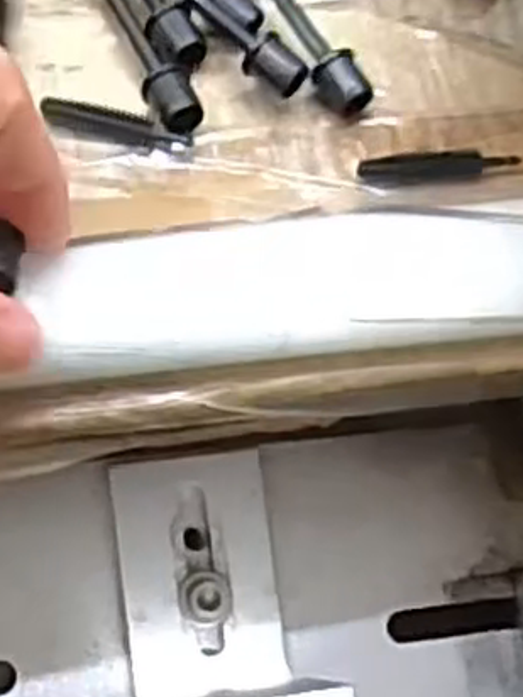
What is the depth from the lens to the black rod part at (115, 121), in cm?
24.1
